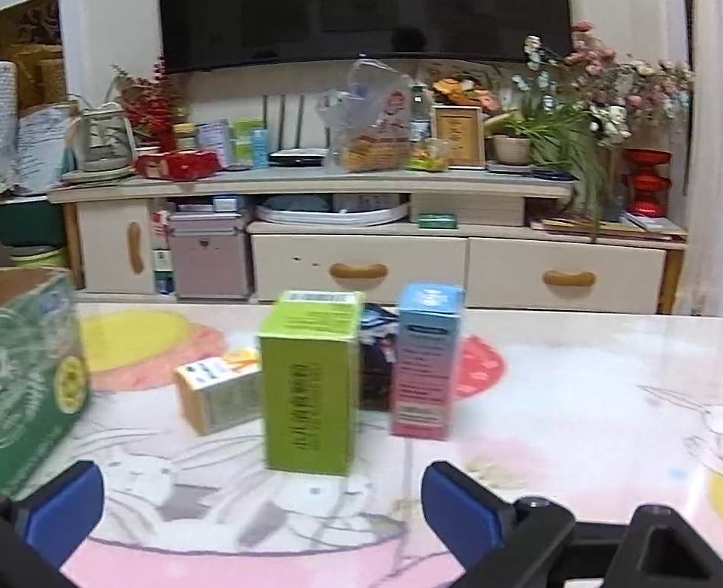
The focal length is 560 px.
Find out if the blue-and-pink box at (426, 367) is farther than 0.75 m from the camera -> no
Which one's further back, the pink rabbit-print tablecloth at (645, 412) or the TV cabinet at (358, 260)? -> TV cabinet
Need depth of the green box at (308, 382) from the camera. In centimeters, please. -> 27.8
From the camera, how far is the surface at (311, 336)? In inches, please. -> 10.7
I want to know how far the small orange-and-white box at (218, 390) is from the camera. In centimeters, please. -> 32.7
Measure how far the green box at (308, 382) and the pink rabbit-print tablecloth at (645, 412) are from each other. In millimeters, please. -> 237
